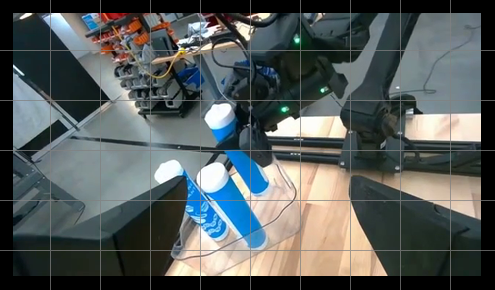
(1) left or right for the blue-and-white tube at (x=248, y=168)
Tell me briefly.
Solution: Left, judging by the image.
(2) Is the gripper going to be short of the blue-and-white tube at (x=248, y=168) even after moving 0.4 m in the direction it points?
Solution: No
